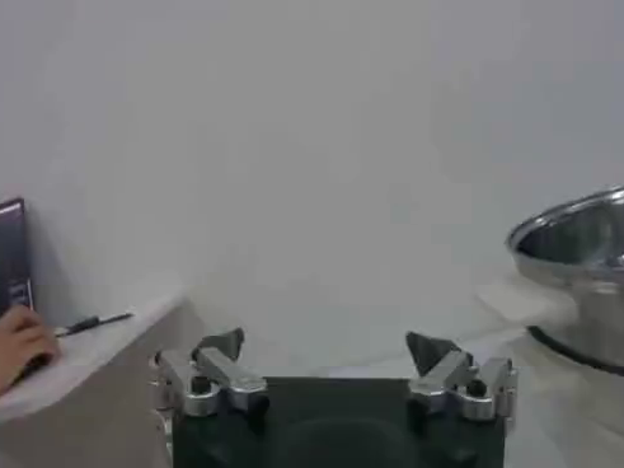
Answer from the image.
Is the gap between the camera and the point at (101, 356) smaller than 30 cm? No
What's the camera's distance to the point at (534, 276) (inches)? I'd estimate 13 in.
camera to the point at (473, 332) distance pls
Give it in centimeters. The depth is 71 cm.
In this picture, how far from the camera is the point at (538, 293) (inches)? Somewhere near 13 in.
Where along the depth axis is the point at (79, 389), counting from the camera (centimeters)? It's 82 cm away.
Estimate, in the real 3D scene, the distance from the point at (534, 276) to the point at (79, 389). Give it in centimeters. The distance is about 85 cm.
